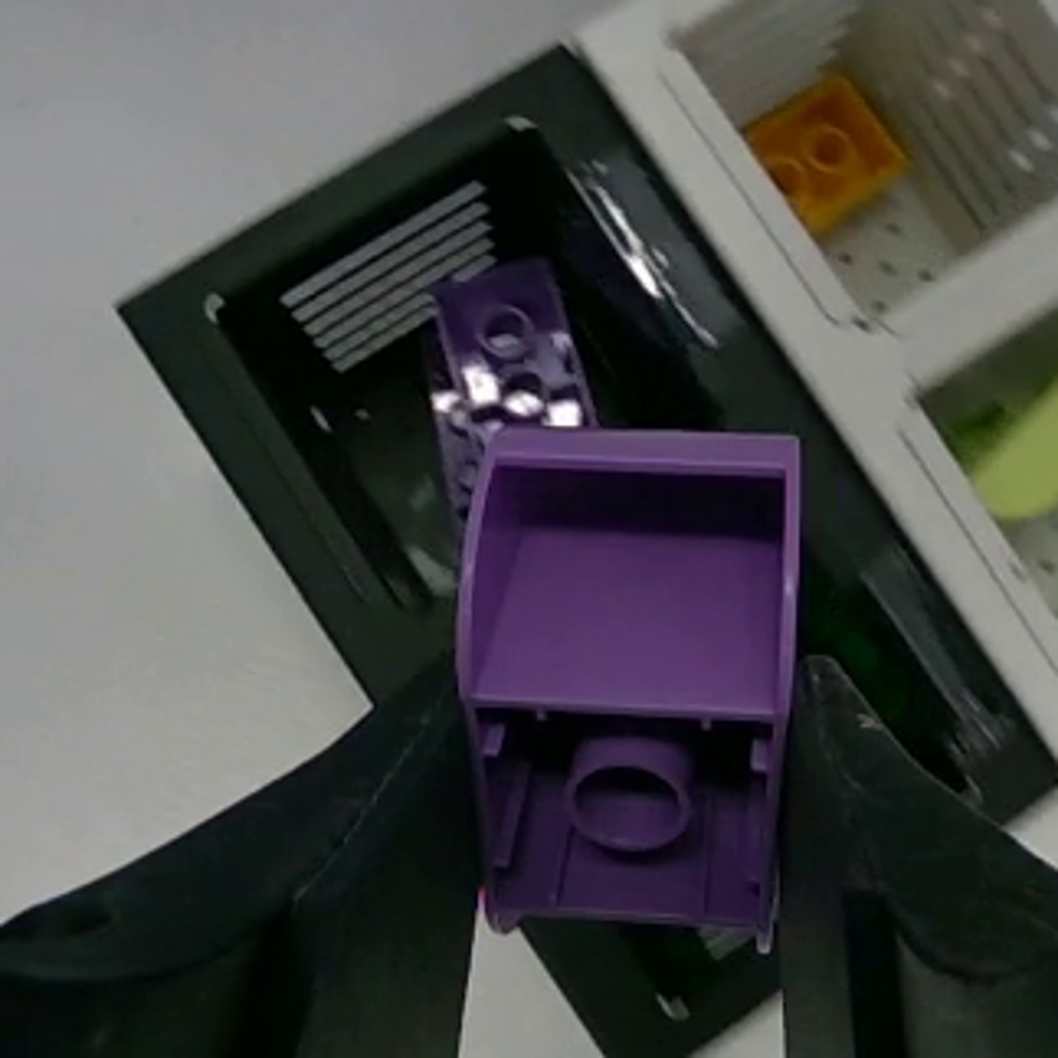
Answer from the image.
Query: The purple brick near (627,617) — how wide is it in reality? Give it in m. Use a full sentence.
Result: The purple brick near (627,617) is approximately 0.031 m in width.
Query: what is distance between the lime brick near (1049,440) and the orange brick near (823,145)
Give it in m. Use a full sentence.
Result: Measured point to point, the lime brick near (1049,440) and the orange brick near (823,145) are 0.108 m apart.
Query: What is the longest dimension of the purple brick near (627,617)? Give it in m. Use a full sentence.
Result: Along its longest axis, the purple brick near (627,617) measures 0.052 m.
